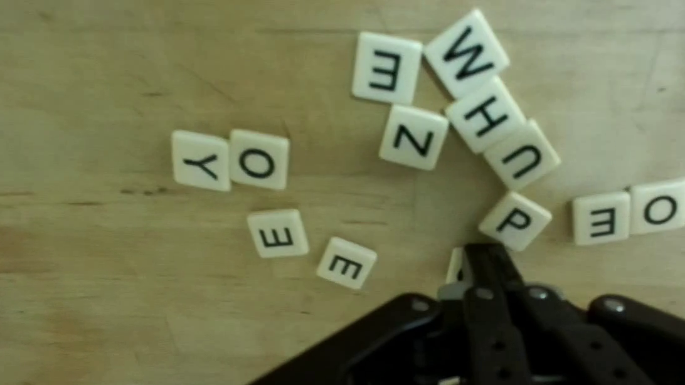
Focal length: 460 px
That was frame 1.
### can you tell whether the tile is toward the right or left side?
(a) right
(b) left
a

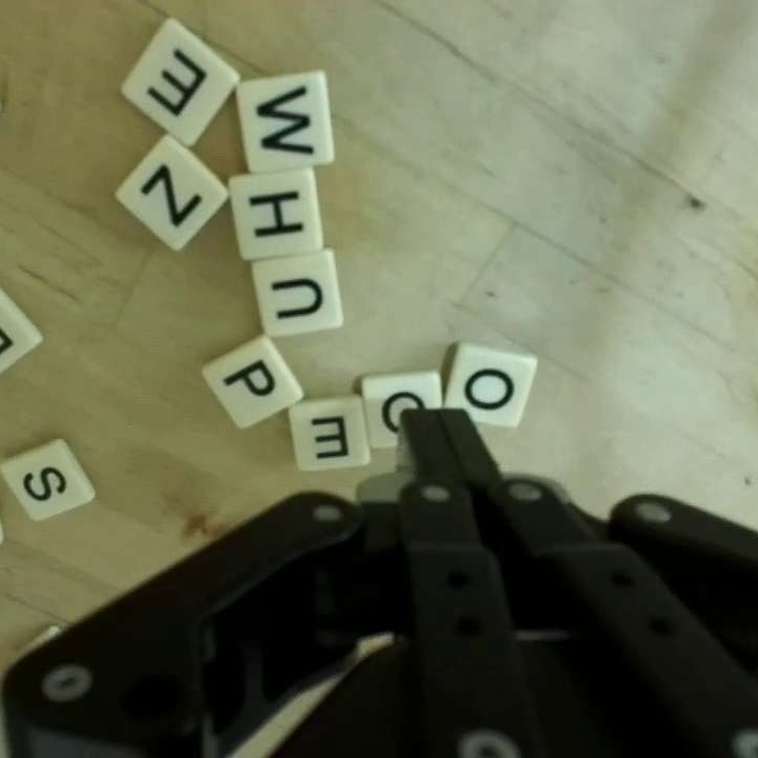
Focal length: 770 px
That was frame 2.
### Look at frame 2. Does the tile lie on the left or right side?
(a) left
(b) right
a

